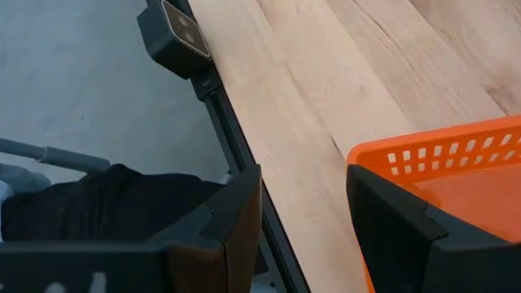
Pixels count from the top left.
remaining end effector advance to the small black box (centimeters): 13.1
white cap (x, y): White cap not found
